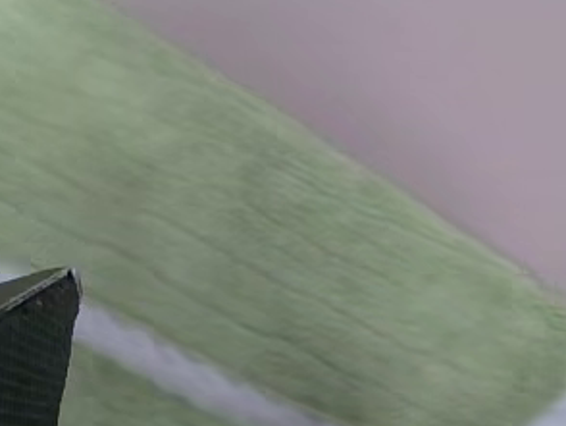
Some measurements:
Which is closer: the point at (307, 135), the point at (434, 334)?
point at (434, 334)
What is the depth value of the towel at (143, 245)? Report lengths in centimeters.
16.9
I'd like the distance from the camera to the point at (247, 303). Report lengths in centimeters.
16.5
